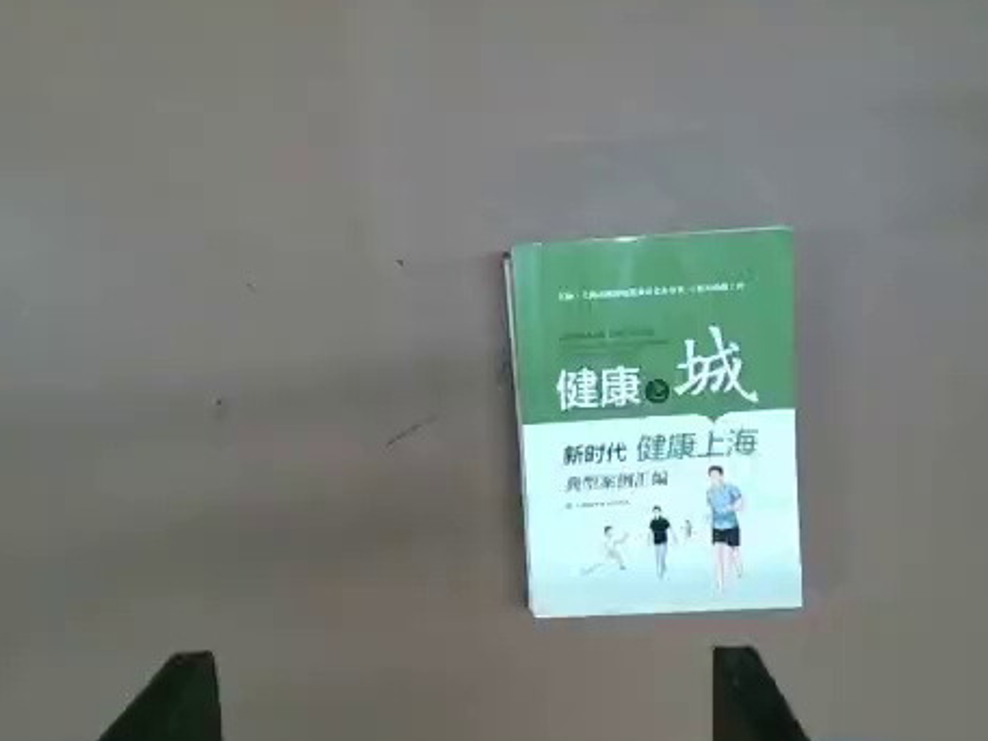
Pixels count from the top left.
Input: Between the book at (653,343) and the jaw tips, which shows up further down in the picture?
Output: the jaw tips
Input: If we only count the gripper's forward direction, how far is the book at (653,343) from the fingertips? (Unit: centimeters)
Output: 37.3 cm
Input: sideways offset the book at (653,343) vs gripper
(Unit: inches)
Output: 3.6 in right
